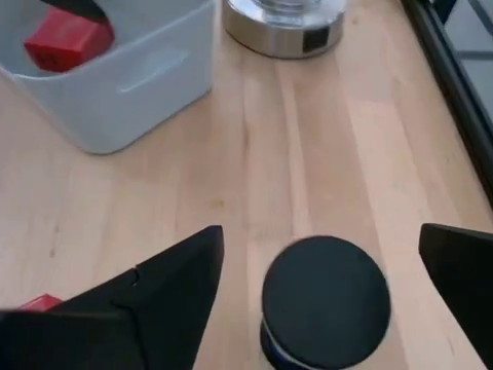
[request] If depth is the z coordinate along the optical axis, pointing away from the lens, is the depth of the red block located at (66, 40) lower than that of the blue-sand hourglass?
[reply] no
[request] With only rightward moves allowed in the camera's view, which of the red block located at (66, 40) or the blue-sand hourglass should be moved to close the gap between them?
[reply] the red block
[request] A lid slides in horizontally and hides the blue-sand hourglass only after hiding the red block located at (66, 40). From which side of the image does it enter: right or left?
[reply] left
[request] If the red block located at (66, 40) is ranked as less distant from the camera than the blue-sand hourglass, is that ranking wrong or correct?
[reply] wrong
